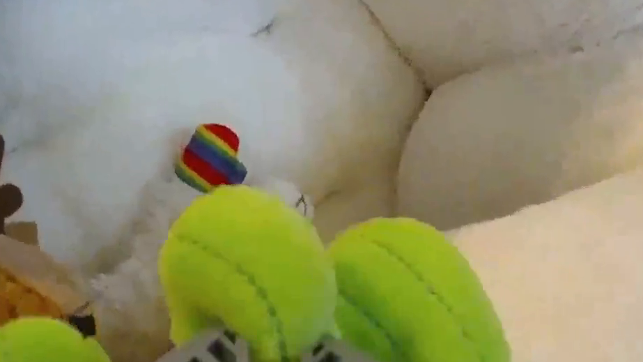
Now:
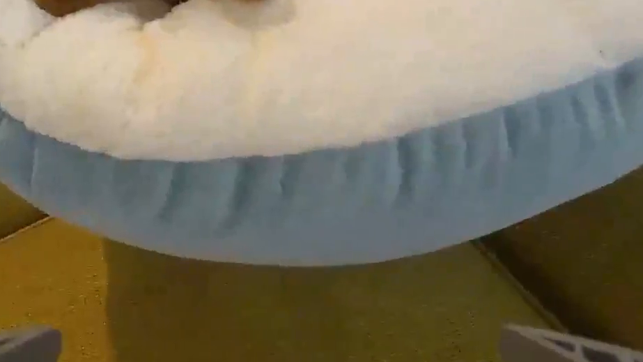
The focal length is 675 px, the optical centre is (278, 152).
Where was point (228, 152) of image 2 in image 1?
out of view
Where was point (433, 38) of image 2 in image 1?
out of view
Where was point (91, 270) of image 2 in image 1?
out of view
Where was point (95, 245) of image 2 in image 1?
out of view
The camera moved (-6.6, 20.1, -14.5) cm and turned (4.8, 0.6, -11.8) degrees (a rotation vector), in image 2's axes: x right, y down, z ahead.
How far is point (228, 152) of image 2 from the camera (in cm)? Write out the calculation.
Match in image 1: out of view, so can't triangulate
Depth by eye ≈ 21.6 cm
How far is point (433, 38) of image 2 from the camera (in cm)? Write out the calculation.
Match in image 1: out of view, so can't triangulate
Depth by eye ≈ 23.5 cm
